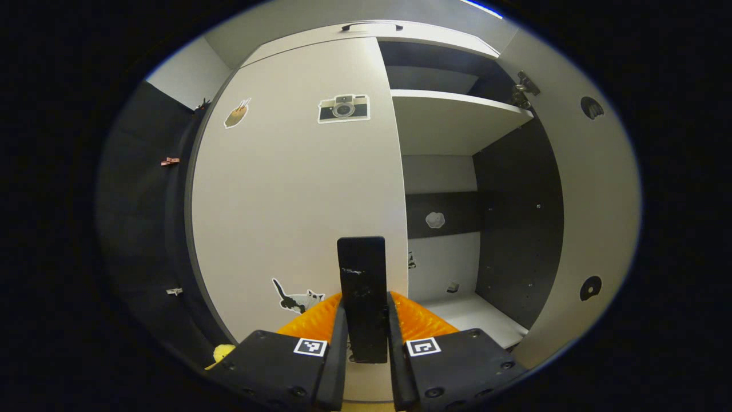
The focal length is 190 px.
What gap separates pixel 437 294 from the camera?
0.435 m

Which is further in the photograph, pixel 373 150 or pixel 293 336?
pixel 373 150

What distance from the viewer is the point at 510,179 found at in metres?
0.277

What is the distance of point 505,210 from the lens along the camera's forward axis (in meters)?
0.305

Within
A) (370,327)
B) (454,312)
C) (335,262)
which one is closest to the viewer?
(370,327)

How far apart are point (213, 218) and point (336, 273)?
0.153 metres

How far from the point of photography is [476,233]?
42.8 cm

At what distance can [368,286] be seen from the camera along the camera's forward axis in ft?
0.359

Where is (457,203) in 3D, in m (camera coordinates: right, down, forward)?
(0.243, -0.016, 0.434)

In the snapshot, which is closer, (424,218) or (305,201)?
(305,201)

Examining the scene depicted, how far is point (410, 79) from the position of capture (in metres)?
0.300

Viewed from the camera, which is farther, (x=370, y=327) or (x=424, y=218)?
(x=424, y=218)

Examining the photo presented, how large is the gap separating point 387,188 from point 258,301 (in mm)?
185

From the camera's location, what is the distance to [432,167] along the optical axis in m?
0.438

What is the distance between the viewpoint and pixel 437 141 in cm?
33.1

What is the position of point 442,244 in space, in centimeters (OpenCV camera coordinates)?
(20.5, 10.5, 43.6)

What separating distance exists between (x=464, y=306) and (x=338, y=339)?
45.7 cm

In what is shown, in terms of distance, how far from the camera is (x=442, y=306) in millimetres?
395

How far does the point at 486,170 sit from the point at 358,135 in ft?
1.228

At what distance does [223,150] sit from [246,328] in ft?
0.824

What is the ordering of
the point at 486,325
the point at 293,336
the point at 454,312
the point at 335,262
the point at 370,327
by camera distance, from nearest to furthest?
the point at 293,336 → the point at 370,327 → the point at 335,262 → the point at 486,325 → the point at 454,312

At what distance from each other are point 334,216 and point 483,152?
0.417 metres

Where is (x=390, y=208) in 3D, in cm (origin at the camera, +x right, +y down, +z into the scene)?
(2.1, 0.0, 14.6)
